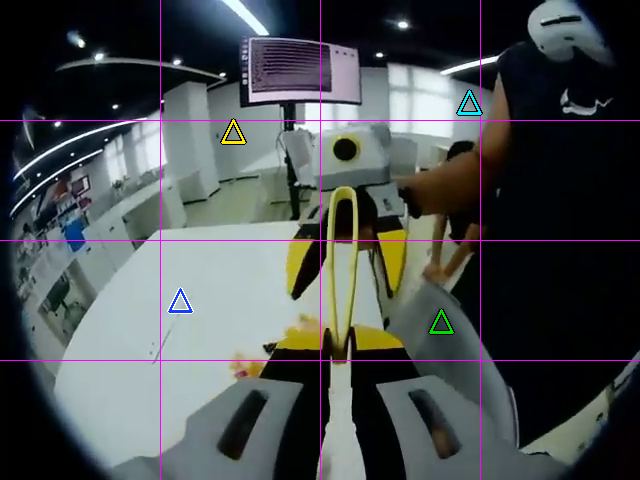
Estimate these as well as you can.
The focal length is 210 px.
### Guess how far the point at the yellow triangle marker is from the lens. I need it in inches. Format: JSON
{"value_in": 161.2}

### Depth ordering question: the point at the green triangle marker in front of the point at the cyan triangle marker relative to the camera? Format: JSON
{"value": true}

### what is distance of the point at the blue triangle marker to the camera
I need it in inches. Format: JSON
{"value_in": 20.4}

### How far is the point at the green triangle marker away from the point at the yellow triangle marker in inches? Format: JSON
{"value_in": 207.8}

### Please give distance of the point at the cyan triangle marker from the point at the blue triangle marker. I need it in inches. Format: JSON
{"value_in": 237.2}

